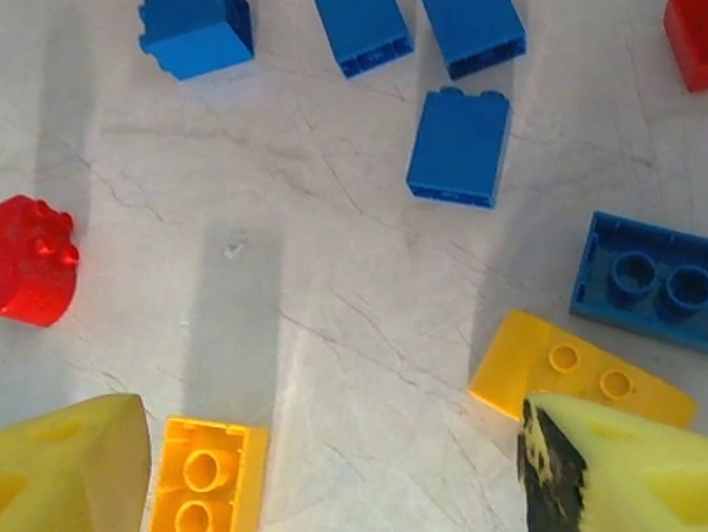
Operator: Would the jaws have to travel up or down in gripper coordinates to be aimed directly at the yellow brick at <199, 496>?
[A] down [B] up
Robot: [A]
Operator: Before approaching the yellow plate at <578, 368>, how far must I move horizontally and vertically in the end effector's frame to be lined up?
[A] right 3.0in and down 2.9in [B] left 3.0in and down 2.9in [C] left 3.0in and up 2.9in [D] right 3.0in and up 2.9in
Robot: [A]
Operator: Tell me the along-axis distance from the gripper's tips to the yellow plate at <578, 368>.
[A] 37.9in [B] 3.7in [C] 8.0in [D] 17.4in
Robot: [B]
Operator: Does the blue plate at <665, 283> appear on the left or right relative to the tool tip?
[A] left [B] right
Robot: [B]
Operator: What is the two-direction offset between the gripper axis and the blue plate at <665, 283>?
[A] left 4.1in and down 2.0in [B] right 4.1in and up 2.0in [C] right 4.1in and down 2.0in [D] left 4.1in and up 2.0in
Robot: [C]
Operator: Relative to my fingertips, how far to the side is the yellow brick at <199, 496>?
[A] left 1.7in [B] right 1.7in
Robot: [A]
